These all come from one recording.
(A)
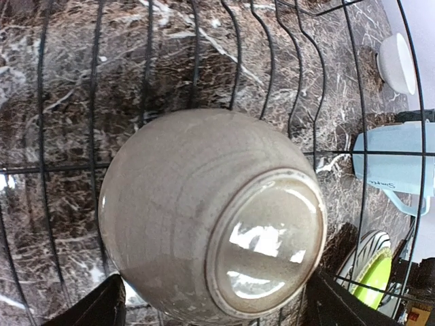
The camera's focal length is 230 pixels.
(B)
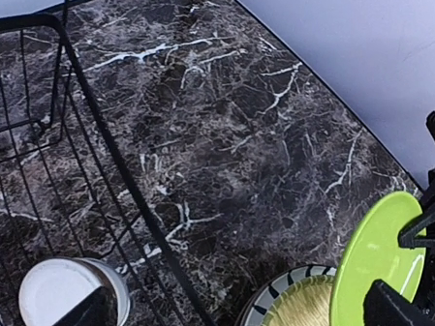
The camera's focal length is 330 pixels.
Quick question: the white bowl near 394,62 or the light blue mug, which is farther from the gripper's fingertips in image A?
white bowl

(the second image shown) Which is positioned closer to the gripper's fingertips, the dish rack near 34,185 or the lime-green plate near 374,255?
lime-green plate

